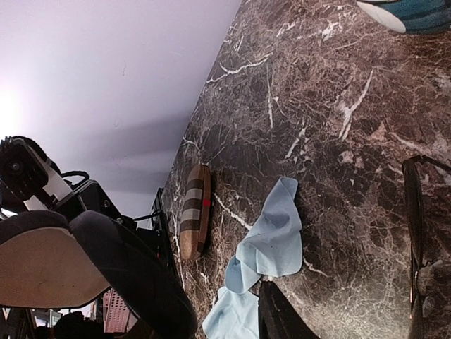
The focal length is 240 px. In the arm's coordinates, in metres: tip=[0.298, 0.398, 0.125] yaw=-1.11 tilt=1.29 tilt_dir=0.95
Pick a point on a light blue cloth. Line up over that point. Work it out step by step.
Light blue cloth: at (270, 251)
Spot straight below the gripper: (354, 285)
Gap right in the image ≈ -0.071 m
Gap up in the image ≈ 0.044 m
Image right, in the arm's axes = (cos(yaw), sin(yaw)) = (cos(-1.11), sin(-1.11)) = (0.445, -0.896)
Image up, in the arm's axes = (-sin(yaw), cos(yaw)) = (0.896, 0.445)
Move = gap right × image right + gap up × image up = -0.071 × (0.445, -0.896) + 0.044 × (0.896, 0.445) = (0.008, 0.083) m
Goal = tip + move = (0.298, 0.398) + (0.008, 0.083) = (0.306, 0.481) m
Length of the move = √(0.008² + 0.083²) = 0.083 m
Lined up to begin with (within 0.02 m)? 0.083 ≥ 0.02, so no
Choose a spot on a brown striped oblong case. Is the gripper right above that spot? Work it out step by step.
Brown striped oblong case: at (198, 197)
Spot straight below the gripper: (354, 285)
Gap right in the image ≈ -0.213 m
Gap up in the image ≈ 0.158 m
Image right, in the arm's axes = (cos(yaw), sin(yaw)) = (cos(-1.11), sin(-1.11)) = (0.445, -0.896)
Image up, in the arm's axes = (-sin(yaw), cos(yaw)) = (0.896, 0.445)
Move = gap right × image right + gap up × image up = -0.213 × (0.445, -0.896) + 0.158 × (0.896, 0.445) = (0.047, 0.261) m
Goal = tip + move = (0.298, 0.398) + (0.047, 0.261) = (0.345, 0.659) m
Length of the move = √(0.047² + 0.261²) = 0.265 m
Lined up (within 0.02 m)? 0.265 ≥ 0.02, so no
